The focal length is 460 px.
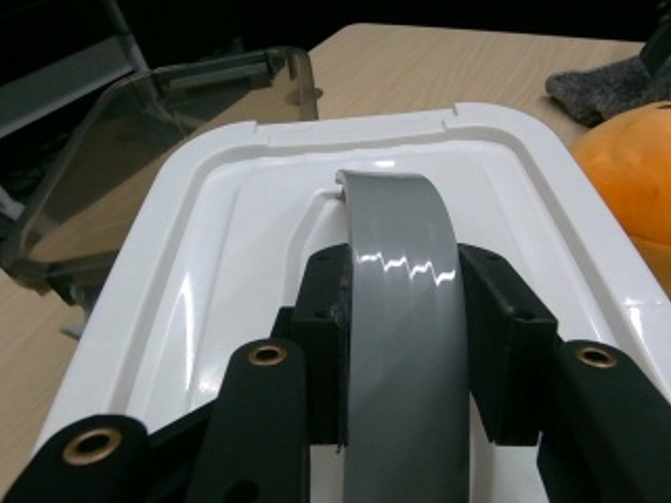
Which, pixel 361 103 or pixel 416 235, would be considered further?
pixel 361 103

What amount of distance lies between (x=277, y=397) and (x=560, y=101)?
0.502 meters

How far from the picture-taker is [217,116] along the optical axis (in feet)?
1.339

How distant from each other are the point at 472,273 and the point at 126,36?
7.416 feet

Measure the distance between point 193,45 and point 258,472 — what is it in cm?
292.7

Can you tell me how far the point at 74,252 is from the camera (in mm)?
265

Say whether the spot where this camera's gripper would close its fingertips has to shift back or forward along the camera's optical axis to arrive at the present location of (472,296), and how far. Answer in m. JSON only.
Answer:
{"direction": "back", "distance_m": 0.028}

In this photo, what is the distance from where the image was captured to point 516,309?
72 millimetres

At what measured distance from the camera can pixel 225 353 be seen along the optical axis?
0.136 m

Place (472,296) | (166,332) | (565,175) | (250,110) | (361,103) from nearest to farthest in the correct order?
(472,296)
(166,332)
(565,175)
(250,110)
(361,103)

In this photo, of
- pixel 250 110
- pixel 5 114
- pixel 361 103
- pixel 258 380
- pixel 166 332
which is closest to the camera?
pixel 258 380

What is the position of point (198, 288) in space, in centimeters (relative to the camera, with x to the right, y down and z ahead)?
(-4.6, 1.2, 15.6)

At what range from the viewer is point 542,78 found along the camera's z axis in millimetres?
528

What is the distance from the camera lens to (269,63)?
1.245 ft

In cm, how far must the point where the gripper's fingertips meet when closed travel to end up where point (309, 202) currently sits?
7.6

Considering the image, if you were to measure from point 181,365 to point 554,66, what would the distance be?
1.907 feet

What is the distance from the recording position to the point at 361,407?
0.255 feet

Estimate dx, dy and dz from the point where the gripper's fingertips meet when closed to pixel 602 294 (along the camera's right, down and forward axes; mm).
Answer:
(53, 4, 1)

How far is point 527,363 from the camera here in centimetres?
7.1

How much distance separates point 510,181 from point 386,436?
125 millimetres

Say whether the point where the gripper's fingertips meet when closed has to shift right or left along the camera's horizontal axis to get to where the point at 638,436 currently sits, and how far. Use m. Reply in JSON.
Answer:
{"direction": "right", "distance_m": 0.019}

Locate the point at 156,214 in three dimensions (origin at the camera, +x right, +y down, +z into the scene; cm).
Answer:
(-6.4, -1.3, 16.8)

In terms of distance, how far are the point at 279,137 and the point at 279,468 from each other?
0.557ft

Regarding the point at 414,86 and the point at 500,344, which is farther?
the point at 414,86

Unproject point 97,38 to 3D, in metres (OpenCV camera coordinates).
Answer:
(-0.989, -0.888, 1.949)

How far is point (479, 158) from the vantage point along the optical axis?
182 mm

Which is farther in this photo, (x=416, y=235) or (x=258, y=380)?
(x=416, y=235)
